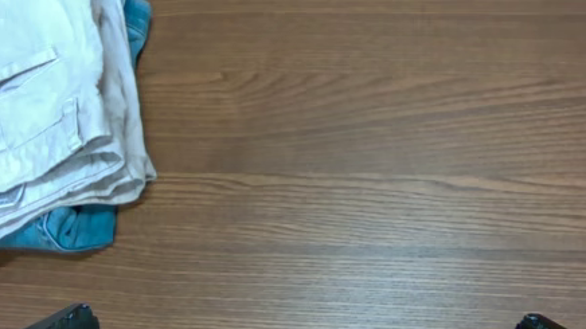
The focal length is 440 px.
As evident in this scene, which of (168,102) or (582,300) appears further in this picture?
(168,102)

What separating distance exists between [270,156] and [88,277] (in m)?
0.198

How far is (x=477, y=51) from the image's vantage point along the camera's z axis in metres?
0.488

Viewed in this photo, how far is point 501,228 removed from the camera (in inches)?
15.56

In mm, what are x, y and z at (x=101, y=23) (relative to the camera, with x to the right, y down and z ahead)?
(-192, -141, 446)

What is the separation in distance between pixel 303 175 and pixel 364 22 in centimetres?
21.0

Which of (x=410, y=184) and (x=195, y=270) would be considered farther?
(x=410, y=184)

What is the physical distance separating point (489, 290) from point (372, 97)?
0.222 m

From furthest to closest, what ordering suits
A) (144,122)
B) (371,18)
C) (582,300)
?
(371,18), (144,122), (582,300)

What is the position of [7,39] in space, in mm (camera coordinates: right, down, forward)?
(-256, -112, 400)

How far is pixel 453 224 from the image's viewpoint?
399 mm

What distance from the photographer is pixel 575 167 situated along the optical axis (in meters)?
0.421

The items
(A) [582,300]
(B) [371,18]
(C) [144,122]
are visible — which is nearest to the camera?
(A) [582,300]

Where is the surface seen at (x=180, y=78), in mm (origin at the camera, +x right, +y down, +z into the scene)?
(-121, -93, 481)

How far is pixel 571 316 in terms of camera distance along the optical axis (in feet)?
1.181

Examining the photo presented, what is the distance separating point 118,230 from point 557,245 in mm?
403

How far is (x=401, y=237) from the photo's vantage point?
0.395 metres

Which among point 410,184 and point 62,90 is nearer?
point 62,90

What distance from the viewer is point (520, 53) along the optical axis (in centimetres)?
48.5

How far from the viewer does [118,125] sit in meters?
0.389

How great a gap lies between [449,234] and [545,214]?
0.096 meters

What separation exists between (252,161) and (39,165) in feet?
0.594

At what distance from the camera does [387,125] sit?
0.448 m
